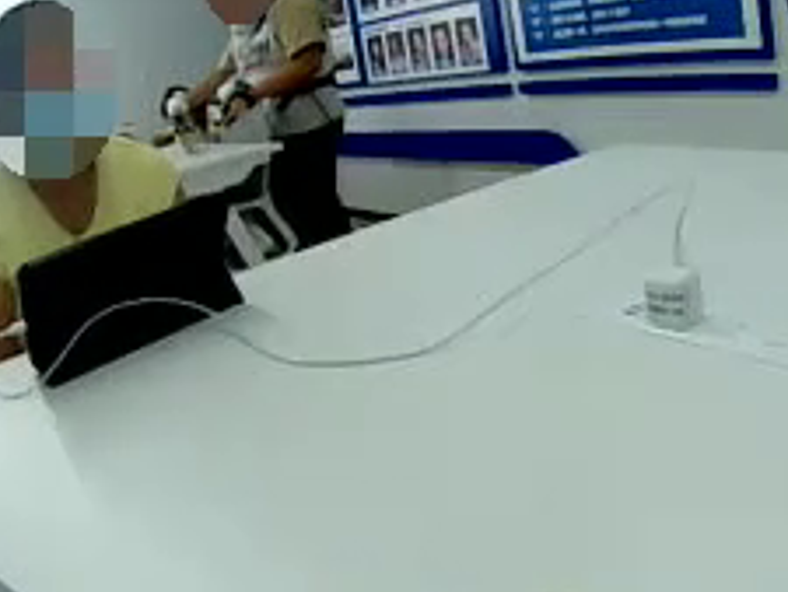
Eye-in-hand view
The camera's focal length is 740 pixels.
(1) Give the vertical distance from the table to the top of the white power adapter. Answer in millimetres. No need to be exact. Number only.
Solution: 39
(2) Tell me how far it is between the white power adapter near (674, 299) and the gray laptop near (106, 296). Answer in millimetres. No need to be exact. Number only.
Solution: 498
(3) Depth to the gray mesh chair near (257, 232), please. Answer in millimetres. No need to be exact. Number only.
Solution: 2389
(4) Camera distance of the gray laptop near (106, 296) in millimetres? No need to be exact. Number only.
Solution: 620
